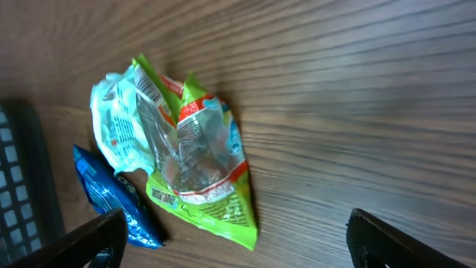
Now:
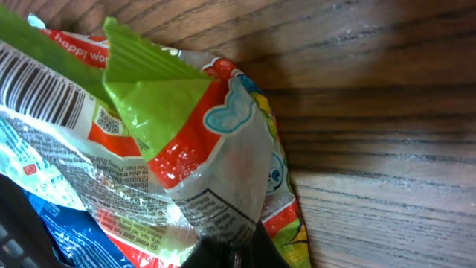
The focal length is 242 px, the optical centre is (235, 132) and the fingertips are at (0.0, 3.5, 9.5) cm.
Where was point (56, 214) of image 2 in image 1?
[94, 174]
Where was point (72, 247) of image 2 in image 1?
[98, 196]
